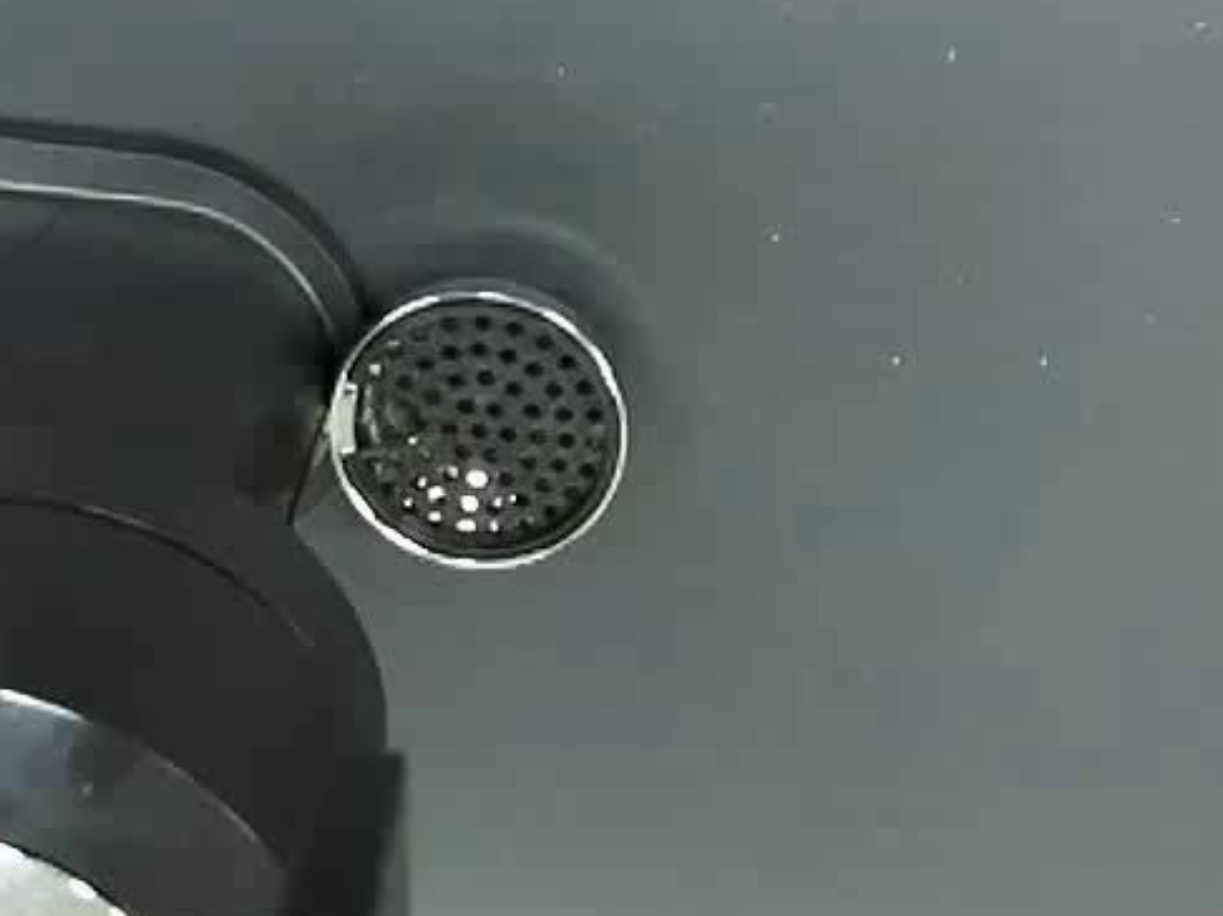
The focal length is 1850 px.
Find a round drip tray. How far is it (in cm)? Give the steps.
Pixel: (484, 426)
Edges: (480, 290), (480, 562)
Size in pixels = 562 - 290 = 272 px
Physical size ≈ 8.6 cm
Depth = focal length * physical size / size in pixels = 1850 * 8.6 / 272 = 58.5 cm
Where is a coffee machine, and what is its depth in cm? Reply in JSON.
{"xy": [6, 333], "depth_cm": 46.4}
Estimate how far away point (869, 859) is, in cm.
65.0
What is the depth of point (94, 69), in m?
0.527
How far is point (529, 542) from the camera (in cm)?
57.0
